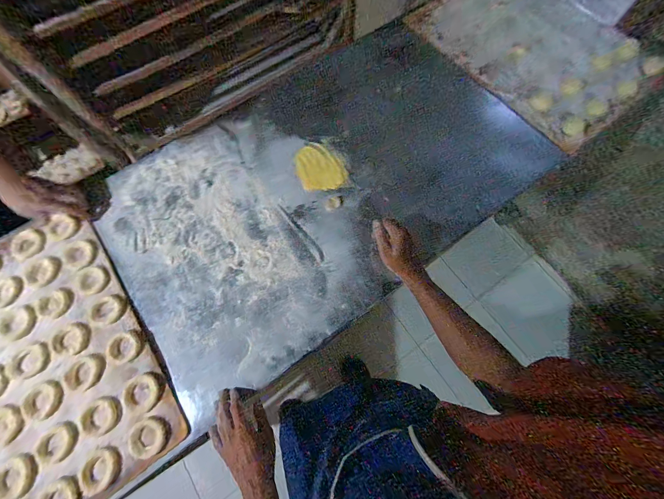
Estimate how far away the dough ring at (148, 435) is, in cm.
49.8
